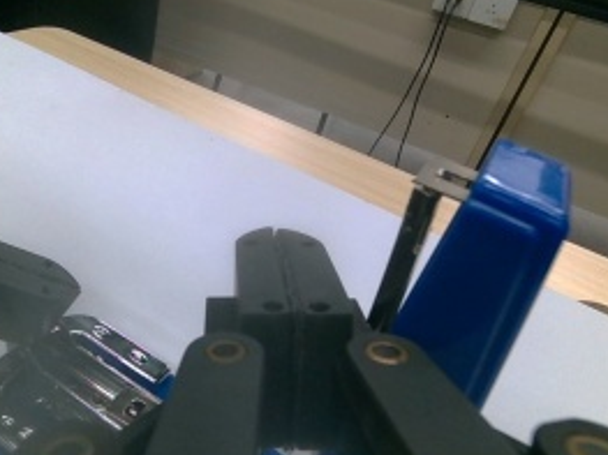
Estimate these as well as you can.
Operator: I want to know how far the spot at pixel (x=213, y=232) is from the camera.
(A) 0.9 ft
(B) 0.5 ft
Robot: A
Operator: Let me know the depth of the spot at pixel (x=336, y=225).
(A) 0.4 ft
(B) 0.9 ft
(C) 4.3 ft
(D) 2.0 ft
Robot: B
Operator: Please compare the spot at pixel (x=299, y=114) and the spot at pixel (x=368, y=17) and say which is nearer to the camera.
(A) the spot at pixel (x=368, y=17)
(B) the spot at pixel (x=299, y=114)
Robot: A
